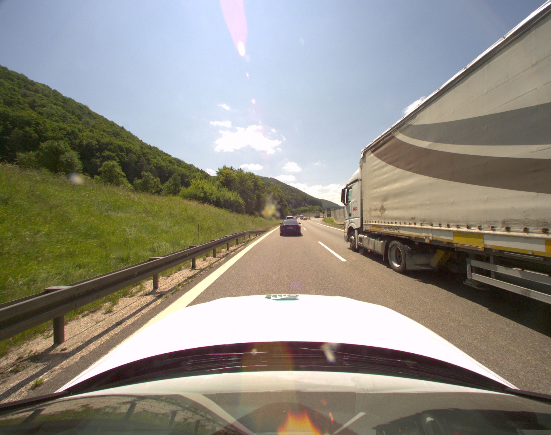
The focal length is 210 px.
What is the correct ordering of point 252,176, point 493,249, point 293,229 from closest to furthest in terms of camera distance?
1. point 493,249
2. point 293,229
3. point 252,176

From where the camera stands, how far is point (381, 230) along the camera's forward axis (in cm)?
661

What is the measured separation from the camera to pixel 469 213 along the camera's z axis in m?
3.45

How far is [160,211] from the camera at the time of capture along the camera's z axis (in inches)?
544

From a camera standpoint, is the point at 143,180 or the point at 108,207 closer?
the point at 108,207

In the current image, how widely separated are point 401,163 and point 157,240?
33.1ft

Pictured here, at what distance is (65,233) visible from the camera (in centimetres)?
671

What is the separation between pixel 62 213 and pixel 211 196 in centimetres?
3463

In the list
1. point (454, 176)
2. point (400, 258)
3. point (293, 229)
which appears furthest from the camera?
point (293, 229)

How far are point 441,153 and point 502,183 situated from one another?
4.34 ft

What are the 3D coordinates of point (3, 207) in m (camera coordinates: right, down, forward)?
(-8.71, -0.28, 6.52)

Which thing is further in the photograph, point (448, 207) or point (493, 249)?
point (448, 207)

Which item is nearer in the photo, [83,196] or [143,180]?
[83,196]

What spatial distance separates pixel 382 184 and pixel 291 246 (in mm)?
5794

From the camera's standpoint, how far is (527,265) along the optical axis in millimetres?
3196

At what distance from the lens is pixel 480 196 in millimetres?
3280

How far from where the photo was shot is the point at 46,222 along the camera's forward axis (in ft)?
21.4

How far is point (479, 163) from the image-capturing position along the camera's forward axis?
3263mm

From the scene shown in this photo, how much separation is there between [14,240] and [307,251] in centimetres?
917

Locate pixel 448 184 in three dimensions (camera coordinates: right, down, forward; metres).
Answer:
(3.19, -0.59, 3.90)

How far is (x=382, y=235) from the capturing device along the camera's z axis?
745 cm

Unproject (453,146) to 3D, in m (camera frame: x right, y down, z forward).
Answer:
(3.17, -1.25, 3.74)

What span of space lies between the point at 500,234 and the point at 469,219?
0.52m
